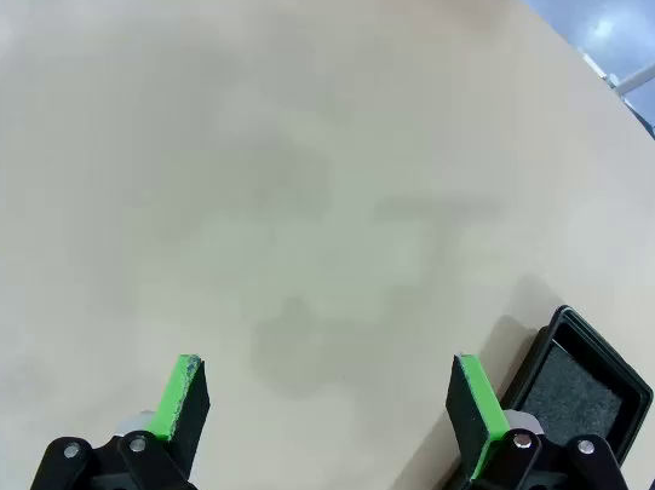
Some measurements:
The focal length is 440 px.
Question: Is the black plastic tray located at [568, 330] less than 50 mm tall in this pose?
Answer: yes

